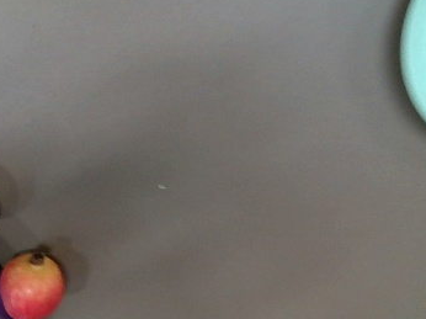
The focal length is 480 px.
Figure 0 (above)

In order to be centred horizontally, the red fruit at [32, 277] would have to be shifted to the right.
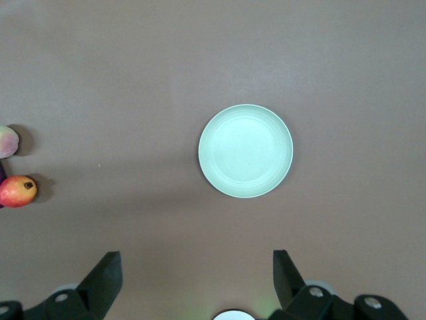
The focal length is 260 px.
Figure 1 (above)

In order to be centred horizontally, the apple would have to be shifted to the right.
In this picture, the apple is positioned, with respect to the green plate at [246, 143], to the left.
